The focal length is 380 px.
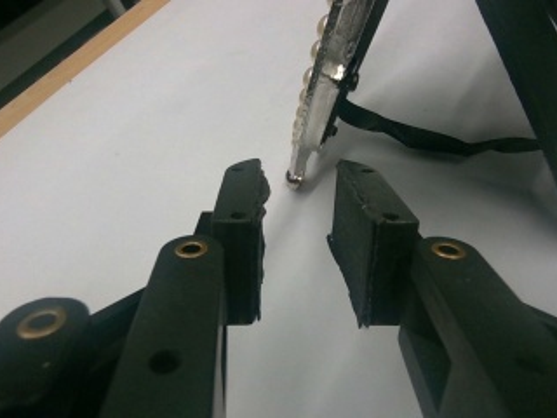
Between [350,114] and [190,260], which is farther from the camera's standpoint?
[350,114]

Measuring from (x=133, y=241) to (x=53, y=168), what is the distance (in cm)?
10.9

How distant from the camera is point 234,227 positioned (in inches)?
3.19

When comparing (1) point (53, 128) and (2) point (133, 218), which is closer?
(2) point (133, 218)

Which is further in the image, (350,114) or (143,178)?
(143,178)

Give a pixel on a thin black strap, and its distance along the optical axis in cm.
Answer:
(429,138), 18.9 cm

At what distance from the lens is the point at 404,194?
0.176 metres

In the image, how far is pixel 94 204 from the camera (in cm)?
22.5

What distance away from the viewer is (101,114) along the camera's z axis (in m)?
0.286

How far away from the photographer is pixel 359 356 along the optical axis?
0.139 m

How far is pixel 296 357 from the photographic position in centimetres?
14.4

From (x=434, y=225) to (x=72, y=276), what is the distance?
181 millimetres

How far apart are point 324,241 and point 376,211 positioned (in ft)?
0.297

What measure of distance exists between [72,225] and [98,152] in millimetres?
61

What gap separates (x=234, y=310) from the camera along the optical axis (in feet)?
0.285

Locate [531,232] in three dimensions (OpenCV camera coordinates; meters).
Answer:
(0.101, 0.009, 0.150)

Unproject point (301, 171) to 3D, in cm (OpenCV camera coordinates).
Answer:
(1.1, -1.8, 18.1)

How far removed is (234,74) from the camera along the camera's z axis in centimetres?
27.2
